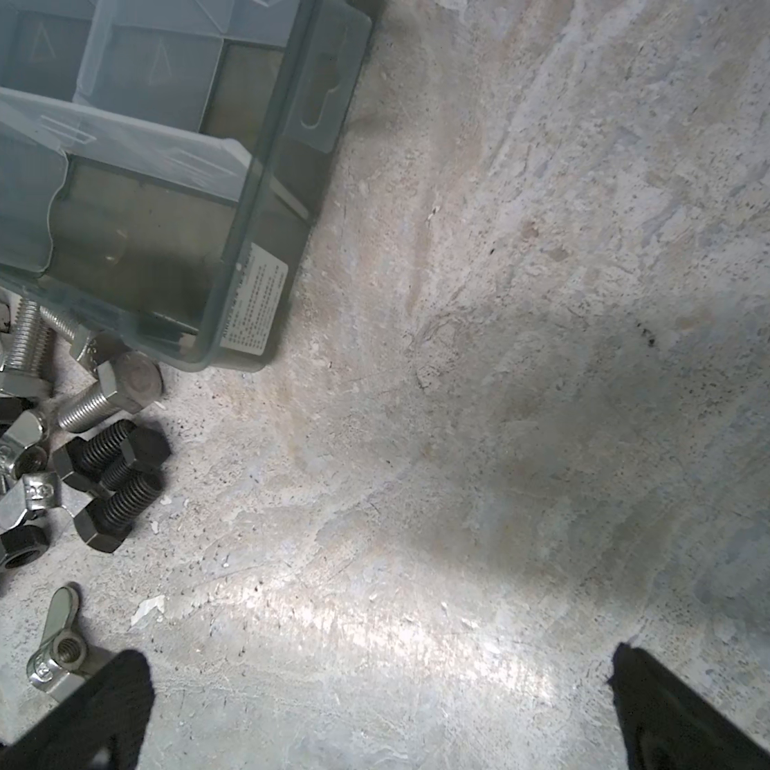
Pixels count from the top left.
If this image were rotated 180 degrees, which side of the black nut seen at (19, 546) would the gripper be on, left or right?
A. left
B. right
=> A
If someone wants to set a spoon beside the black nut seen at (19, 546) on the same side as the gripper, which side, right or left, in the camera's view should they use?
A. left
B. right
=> B
